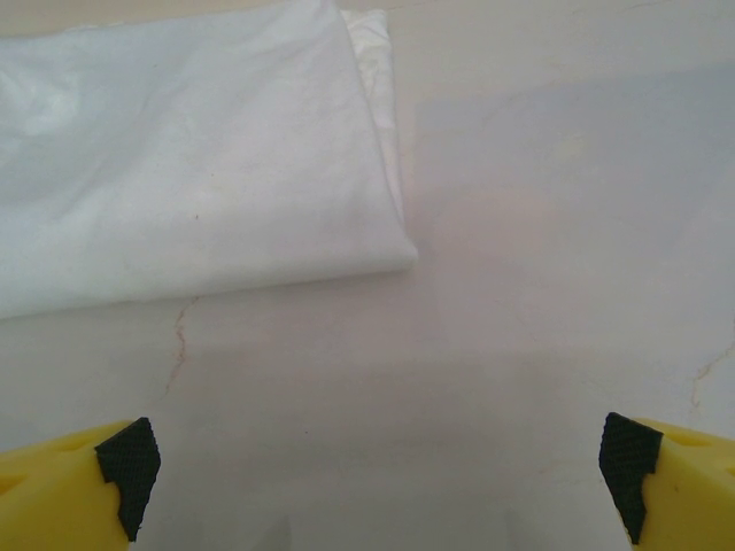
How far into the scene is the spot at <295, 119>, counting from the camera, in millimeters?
210

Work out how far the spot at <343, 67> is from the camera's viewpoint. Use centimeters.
23.6

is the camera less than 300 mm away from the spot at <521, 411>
Yes.

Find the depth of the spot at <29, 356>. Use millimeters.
177

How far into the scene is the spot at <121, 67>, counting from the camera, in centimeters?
24.9

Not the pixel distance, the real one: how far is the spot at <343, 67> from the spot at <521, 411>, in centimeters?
18.8

